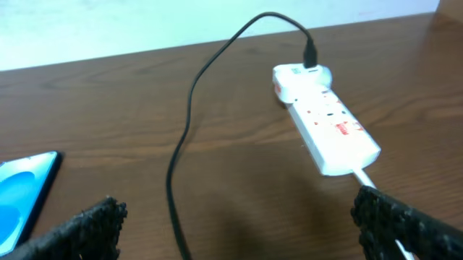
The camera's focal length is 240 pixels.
State the lateral offset of the phone with respect to the gripper tips.
a. 24.8 cm right
b. 24.8 cm left
-> b. 24.8 cm left
Going 30 cm along the direction the fingers point: short of the phone still?
a. Yes
b. No
-> b. No
